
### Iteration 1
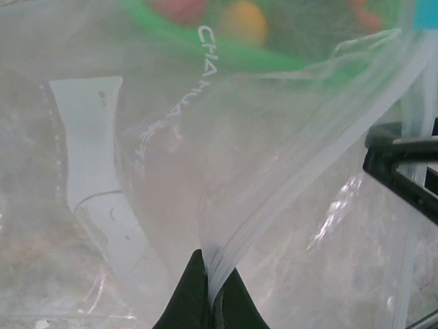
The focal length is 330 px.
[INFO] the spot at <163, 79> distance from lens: 13.7 inches
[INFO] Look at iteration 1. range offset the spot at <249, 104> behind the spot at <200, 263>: 11.4 inches
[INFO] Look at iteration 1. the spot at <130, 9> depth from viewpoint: 12.9 inches

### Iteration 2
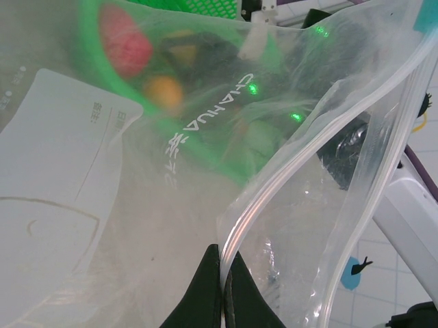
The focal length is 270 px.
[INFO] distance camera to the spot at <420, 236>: 9.7 inches
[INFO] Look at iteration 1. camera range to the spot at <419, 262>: 17.9 inches

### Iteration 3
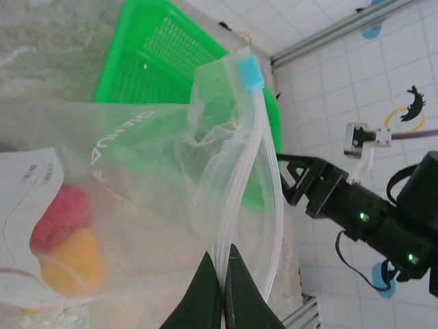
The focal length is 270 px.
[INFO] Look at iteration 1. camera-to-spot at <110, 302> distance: 12.0 inches
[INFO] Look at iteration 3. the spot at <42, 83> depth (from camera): 13.5 inches
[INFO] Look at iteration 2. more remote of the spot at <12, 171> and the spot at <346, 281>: The spot at <346, 281>
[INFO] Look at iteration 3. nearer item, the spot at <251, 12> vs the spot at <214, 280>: The spot at <214, 280>
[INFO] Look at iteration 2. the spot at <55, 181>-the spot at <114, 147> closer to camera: The spot at <55, 181>
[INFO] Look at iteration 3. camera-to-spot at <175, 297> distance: 16.1 inches
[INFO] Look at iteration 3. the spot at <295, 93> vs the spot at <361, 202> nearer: The spot at <361, 202>
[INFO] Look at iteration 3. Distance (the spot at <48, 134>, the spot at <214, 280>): 12.6 inches
